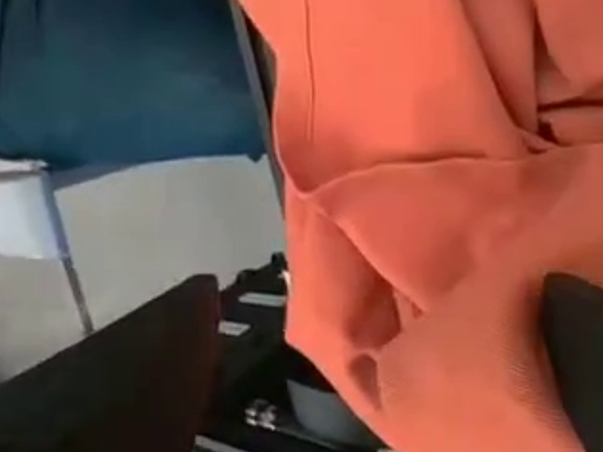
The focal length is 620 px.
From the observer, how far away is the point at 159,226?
65.15 inches

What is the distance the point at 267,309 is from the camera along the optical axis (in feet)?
1.436

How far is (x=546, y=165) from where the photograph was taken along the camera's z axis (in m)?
0.153

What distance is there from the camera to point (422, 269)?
0.167 metres

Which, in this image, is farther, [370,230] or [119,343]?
[370,230]

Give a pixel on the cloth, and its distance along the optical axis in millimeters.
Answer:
(529, 129), 159 millimeters

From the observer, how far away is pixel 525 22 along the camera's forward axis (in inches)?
5.70

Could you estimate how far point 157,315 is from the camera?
0.286 feet

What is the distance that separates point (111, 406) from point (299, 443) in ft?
0.940

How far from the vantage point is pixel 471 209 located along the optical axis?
0.162 m

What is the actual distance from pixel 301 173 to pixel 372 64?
42 millimetres

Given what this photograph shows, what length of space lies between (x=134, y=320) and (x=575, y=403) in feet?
0.218

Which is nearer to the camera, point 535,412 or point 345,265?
point 535,412

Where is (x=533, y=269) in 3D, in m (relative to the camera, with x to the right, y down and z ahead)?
(0.043, 0.008, 0.115)

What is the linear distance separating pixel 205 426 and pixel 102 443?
325mm

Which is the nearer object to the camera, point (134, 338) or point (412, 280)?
point (134, 338)

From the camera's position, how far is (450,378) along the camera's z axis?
11.6 centimetres

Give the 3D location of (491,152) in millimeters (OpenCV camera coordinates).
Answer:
(49, -19, 160)
